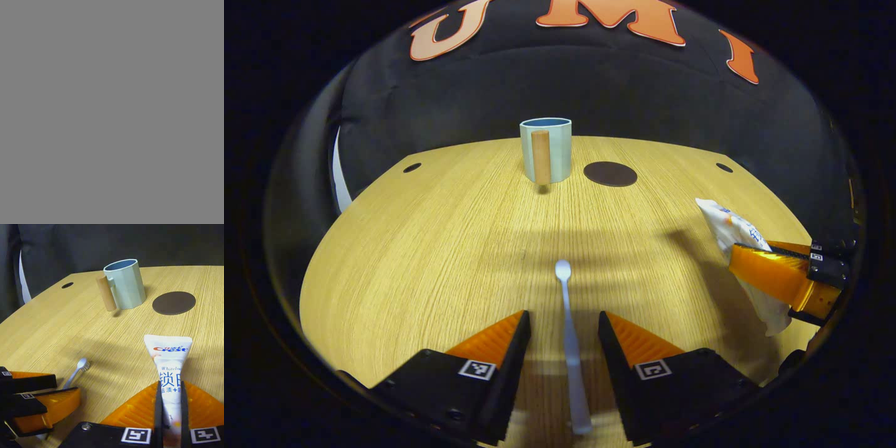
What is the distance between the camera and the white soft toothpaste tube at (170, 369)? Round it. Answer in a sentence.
Looking through the camera, the white soft toothpaste tube at (170, 369) is about 14 centimetres away.
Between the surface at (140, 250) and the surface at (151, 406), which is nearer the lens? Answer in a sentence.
Weighing the surface at (151, 406) against the surface at (140, 250) for camera distance, the nearer is the surface at (151, 406).
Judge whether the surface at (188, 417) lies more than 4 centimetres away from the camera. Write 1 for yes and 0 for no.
1
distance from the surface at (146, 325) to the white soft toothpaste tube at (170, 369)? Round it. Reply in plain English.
Straight-line distance, the surface at (146, 325) to the white soft toothpaste tube at (170, 369): 19 centimetres.
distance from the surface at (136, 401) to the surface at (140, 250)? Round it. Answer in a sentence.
Going straight from the surface at (136, 401) to the surface at (140, 250) covers 55 centimetres.
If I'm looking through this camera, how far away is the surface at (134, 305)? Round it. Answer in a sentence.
From the lens, the surface at (134, 305) is about 37 centimetres away.
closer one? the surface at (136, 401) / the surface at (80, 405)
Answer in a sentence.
Of the surface at (80, 405) and the surface at (136, 401), the one nearer the lens is the surface at (136, 401).
